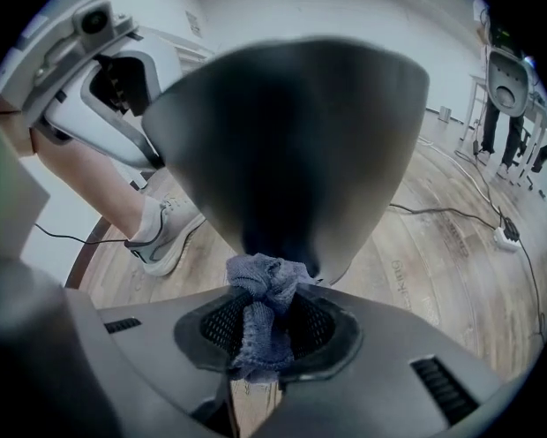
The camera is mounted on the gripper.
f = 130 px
[request] The spot at (317, 297) and the spot at (157, 253): which one is nearer to the camera?
[reply] The spot at (317, 297)
[request] Give me the range from the camera to the spot at (258, 270).
[reply] 0.099 m
[request] Can you tell how far the spot at (282, 301) is from the camera?
[reply] 0.083 m
[request] Compute the depth of the spot at (156, 241) in camera coordinates.
[reply] 0.220 m
[request] How far is the spot at (273, 286) from me, looking through this camera?
[reply] 0.094 m
